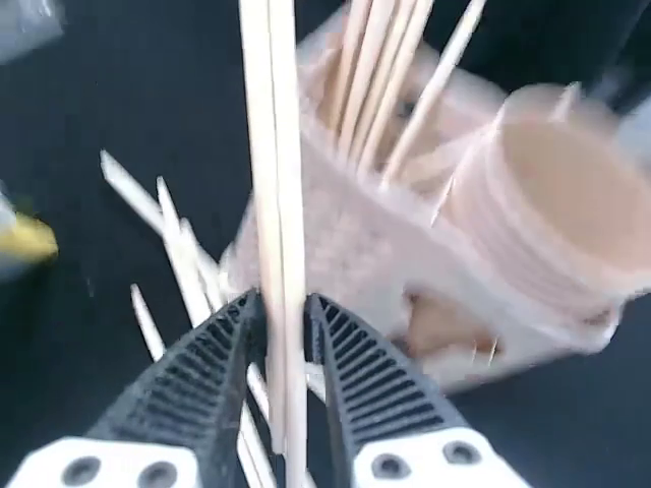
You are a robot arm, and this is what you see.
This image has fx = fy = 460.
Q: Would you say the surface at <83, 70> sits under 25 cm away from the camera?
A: no
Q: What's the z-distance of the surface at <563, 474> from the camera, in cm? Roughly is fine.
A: 29 cm
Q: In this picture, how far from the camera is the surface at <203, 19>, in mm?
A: 381 mm
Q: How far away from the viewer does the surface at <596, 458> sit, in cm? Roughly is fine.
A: 30 cm
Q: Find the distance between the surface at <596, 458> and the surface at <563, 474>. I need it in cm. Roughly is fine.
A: 3 cm
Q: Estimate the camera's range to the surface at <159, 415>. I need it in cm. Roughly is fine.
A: 8 cm
